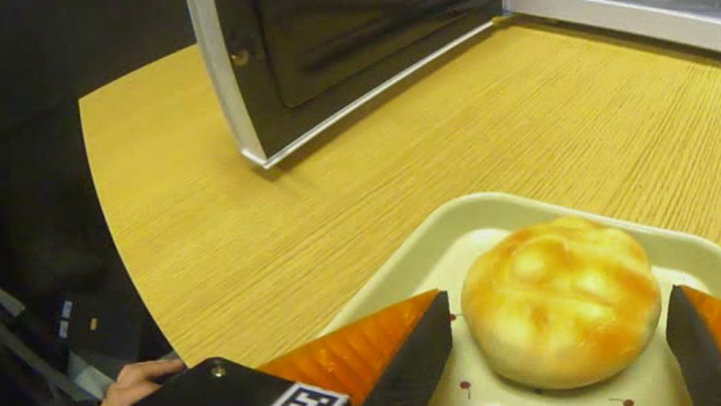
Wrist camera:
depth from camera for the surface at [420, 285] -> 207 millimeters
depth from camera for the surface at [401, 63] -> 361 millimeters
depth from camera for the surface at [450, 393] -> 161 millimeters
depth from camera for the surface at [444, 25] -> 376 millimeters
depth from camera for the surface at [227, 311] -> 236 millimeters
